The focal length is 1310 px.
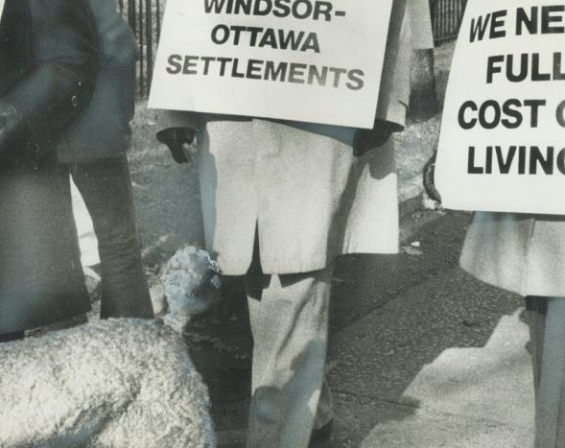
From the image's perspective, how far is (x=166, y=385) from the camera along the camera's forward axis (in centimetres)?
274

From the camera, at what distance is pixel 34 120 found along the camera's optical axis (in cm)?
289

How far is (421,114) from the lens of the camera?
9.76 meters

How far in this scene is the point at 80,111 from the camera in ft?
10.1

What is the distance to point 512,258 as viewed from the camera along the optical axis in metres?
3.76

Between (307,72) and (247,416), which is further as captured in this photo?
(247,416)

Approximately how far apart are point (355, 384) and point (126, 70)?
147 cm

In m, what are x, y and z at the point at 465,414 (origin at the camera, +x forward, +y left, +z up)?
(4.56, -0.62, -0.64)

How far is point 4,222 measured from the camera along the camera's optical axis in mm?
3030

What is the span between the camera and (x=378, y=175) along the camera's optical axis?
12.9 feet

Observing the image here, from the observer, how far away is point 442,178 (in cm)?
378

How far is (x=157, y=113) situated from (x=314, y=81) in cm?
51

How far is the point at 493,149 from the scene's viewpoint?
3649 millimetres

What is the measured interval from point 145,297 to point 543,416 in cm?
145

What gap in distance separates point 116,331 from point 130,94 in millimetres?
1661

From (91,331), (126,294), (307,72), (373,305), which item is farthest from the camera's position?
(373,305)

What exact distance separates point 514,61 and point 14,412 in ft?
5.78

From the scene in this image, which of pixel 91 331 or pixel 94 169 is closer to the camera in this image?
pixel 91 331

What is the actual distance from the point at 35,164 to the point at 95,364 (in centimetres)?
62

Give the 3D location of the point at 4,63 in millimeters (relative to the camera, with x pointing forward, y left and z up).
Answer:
(2974, 644, 370)

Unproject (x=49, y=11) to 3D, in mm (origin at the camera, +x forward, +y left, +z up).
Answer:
(2968, 538, 492)

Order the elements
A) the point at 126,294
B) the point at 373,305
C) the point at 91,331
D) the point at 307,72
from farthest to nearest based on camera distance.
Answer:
the point at 373,305, the point at 126,294, the point at 307,72, the point at 91,331

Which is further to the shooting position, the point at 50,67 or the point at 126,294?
the point at 126,294
